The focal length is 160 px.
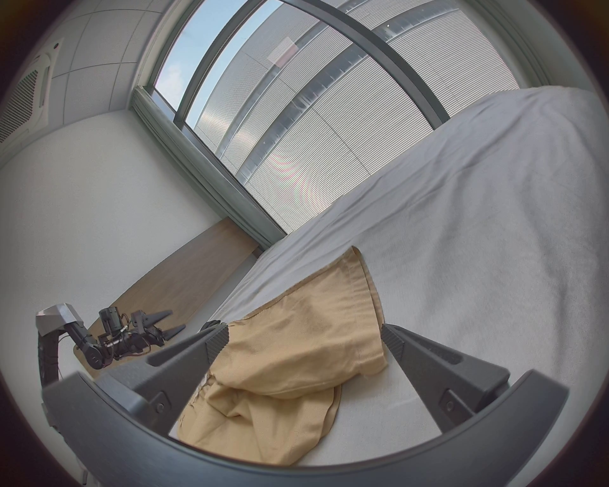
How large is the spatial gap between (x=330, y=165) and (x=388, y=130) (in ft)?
1.45

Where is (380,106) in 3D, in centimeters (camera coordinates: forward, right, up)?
(76.1, 47.0, 83.7)

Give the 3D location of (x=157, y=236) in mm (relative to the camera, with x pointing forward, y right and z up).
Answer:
(938, -1051, 57)

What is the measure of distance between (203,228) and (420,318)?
1485mm

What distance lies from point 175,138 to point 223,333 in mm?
1761

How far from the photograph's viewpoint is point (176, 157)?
1174 mm

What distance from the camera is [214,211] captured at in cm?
139.8

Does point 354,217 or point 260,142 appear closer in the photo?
point 354,217

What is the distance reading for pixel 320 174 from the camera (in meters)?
1.11

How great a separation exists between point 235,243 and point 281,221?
17.01 inches

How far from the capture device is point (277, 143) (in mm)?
1083

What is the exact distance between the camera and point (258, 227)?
4.389ft

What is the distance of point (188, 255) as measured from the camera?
3.286ft

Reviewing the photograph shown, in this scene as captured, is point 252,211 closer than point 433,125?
No

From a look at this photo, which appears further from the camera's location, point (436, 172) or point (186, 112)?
point (186, 112)

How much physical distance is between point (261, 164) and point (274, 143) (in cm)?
20.2

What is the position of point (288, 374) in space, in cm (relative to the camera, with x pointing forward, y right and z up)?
(13.8, -1.5, -13.1)

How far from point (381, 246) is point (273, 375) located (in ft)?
0.79

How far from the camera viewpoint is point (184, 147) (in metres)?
1.09

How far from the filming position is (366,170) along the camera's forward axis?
995 millimetres

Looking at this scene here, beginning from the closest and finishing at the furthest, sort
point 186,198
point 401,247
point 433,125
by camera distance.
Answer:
point 401,247, point 433,125, point 186,198

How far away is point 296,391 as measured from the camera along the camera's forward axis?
0.13 m

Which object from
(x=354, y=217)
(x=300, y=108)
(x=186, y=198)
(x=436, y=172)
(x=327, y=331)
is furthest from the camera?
(x=186, y=198)
